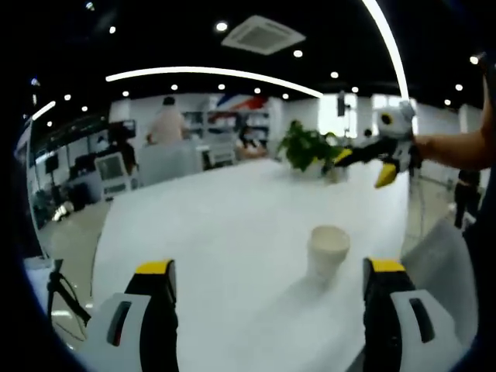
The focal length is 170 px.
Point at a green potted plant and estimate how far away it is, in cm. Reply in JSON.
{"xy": [306, 147], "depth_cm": 77.5}
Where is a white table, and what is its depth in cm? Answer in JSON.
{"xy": [217, 225], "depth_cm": 49.6}
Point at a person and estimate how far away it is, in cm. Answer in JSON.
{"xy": [167, 124], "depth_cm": 190.0}
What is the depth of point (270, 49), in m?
1.997
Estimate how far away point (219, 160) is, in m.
2.941
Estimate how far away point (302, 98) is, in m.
5.698
